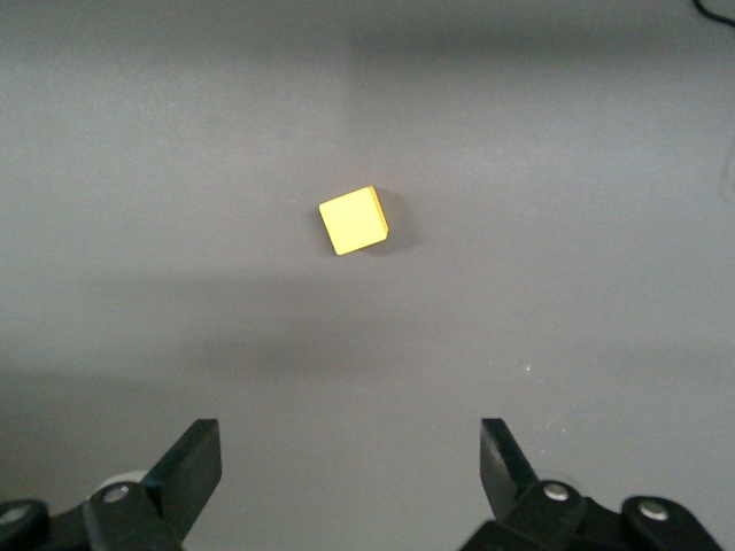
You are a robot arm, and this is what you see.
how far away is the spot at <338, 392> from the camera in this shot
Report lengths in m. Roughly 0.508 m.
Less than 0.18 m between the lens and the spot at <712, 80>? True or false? False
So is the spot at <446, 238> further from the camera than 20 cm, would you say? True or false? True
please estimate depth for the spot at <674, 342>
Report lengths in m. 0.466 m.
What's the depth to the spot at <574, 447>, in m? About 0.501 m.
